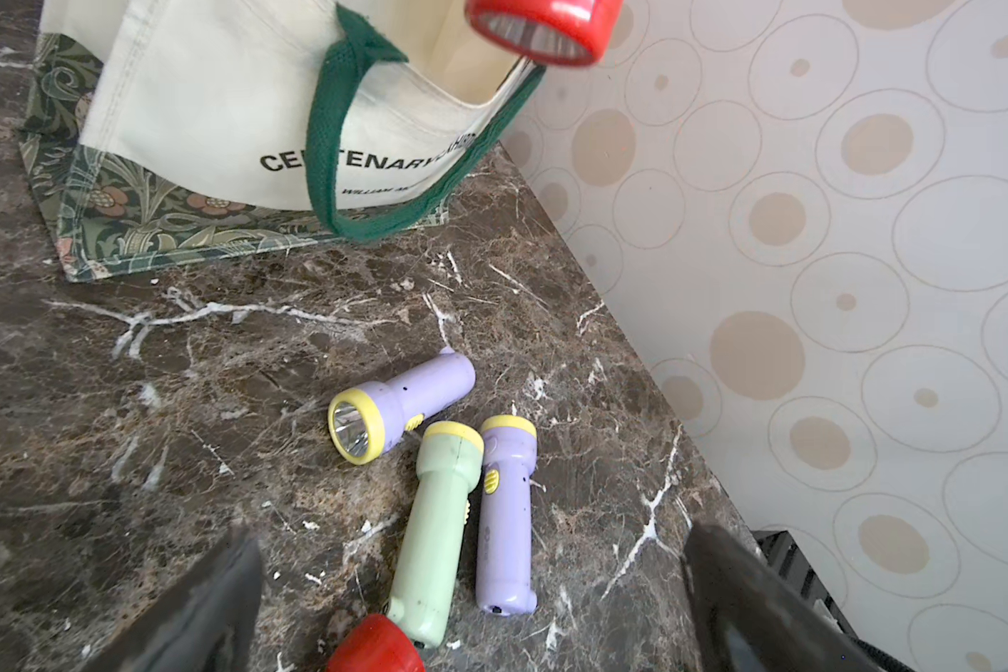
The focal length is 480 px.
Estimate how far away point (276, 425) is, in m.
0.311
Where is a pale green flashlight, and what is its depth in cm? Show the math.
Pixel: (451, 445)
Edge pixels: (406, 528), (462, 540)
Span in pixels = √((462 - 406)² + (540 - 528)²) = 57 px
True span ≈ 3.5 cm
Depth = focal length · true span / span in pixels = 480 · 3.5 / 57 = 29.5 cm
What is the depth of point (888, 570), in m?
0.526
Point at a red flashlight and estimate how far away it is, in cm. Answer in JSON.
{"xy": [375, 670], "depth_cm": 23.1}
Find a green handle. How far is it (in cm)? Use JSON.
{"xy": [366, 46], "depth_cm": 20.2}
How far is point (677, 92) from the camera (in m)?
0.633
